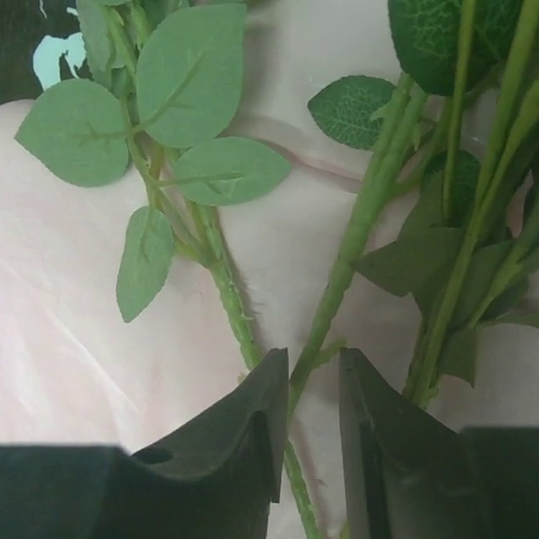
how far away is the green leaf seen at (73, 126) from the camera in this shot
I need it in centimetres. Its depth is about 15.3 centimeters.
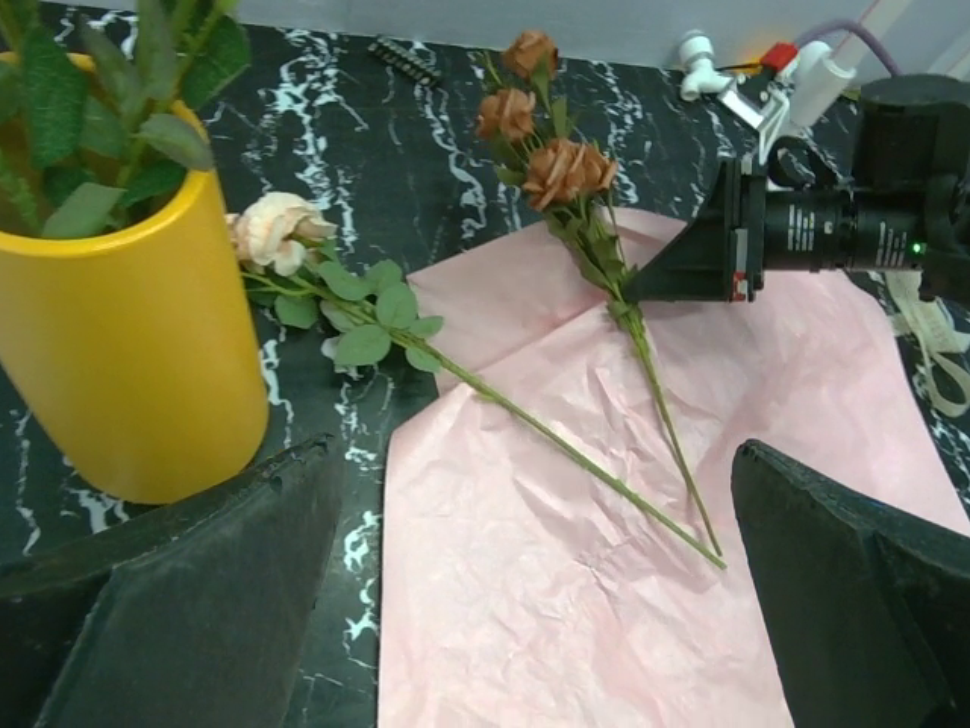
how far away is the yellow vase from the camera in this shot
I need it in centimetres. Its depth is about 23.3 centimeters.
